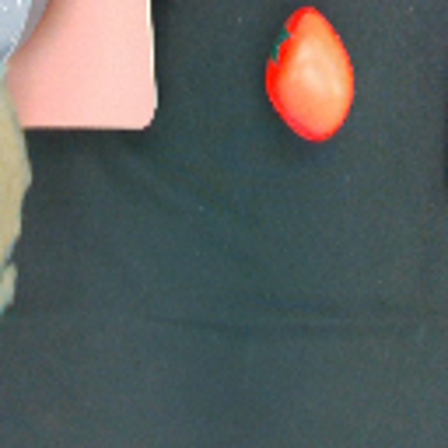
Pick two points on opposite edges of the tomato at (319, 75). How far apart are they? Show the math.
Real size ≈ 5.6 cm
Edge pixels: (267, 75), (351, 75)
Size in the image = 351 − 267 = 84 px
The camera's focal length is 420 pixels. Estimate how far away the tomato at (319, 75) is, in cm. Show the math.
Distance = focal length × real size ÷ size in the image = 420 × 5.6 ÷ 84 = 28.0 cm
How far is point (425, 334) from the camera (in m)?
0.370
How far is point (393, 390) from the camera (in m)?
0.387
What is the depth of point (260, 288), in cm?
35.8
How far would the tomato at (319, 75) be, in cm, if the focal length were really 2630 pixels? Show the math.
Distance = focal length × real size ÷ size in the image = 2630 × 5.6 ÷ 84 = 175.3 cm
